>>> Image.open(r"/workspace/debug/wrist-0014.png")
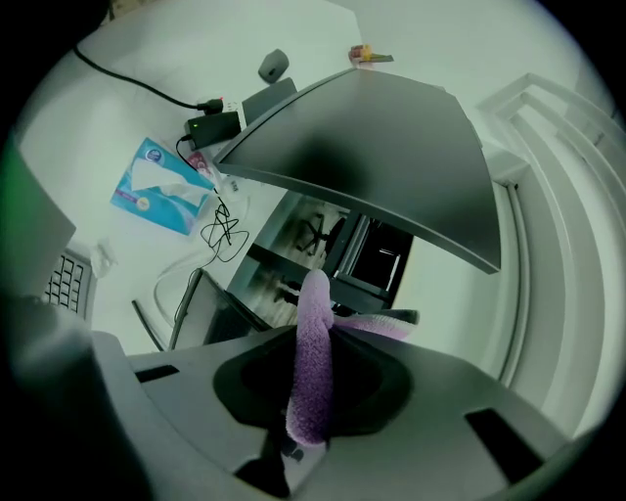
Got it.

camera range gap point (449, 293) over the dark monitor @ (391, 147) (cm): 29
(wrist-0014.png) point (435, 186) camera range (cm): 12
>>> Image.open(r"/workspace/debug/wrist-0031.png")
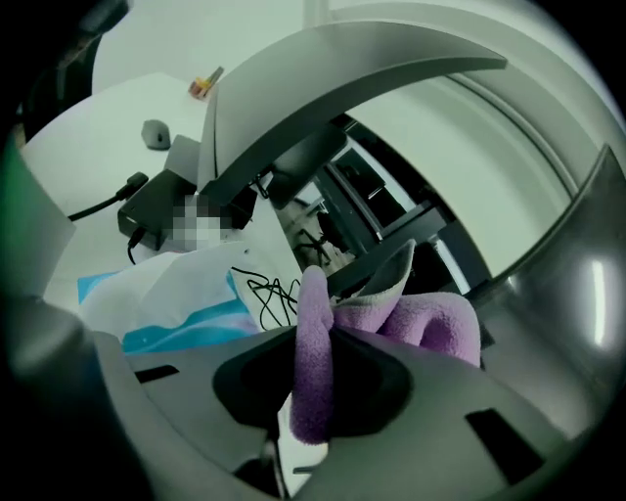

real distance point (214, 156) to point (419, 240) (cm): 57
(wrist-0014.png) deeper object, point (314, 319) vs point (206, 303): point (206, 303)
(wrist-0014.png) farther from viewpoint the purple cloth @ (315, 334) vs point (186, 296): point (186, 296)
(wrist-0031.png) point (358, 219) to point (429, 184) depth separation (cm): 20
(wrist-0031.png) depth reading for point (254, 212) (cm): 32
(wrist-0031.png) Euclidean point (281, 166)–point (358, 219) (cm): 38
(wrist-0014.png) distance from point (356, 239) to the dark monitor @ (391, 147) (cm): 57
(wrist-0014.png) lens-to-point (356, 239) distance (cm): 70
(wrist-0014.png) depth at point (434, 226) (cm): 11
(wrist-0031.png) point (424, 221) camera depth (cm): 44
